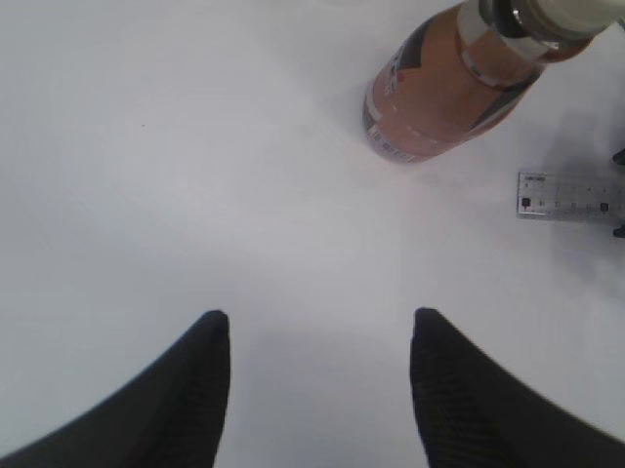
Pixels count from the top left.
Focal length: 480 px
Aiming the tool tip at the bottle without moving forward requires 0.053 m to the right and 0.060 m up.
Distance from the claw tips to the ruler is estimated at 0.230 m.
For the fingertips to be even with the bottle, the arm must advance 0.087 m.
